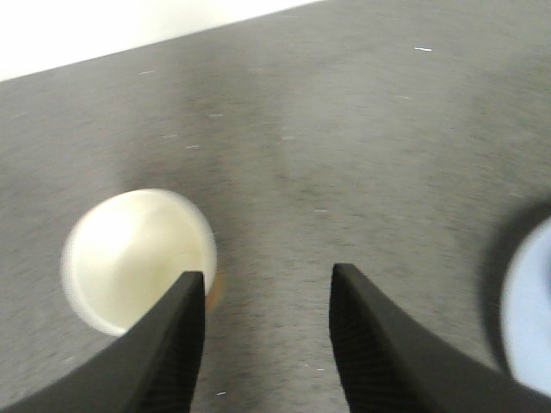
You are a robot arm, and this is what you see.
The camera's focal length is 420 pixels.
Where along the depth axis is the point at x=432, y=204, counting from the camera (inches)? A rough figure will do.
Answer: 15 inches or so.
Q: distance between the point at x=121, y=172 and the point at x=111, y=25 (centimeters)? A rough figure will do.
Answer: It's about 16 centimeters.
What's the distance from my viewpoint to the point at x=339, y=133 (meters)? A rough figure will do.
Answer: 0.42 meters.
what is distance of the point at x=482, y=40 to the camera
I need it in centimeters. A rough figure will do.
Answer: Estimated at 44 centimeters.
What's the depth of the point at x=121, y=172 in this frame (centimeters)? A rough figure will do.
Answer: Looks like 42 centimeters.
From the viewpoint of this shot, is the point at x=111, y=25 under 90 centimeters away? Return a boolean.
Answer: True
